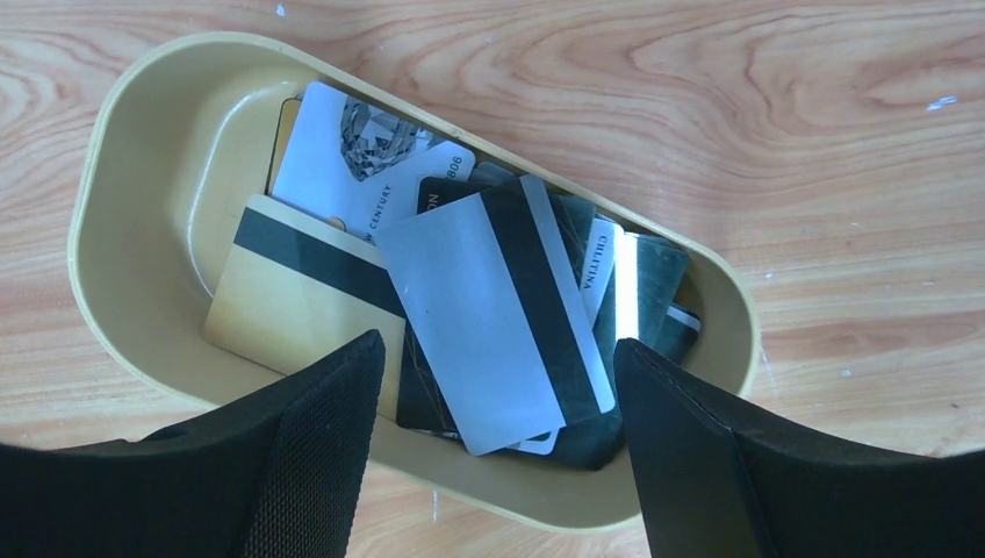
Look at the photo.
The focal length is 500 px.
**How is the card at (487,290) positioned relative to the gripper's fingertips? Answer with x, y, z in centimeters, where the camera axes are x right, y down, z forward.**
(-0.4, -1.7, 0.9)

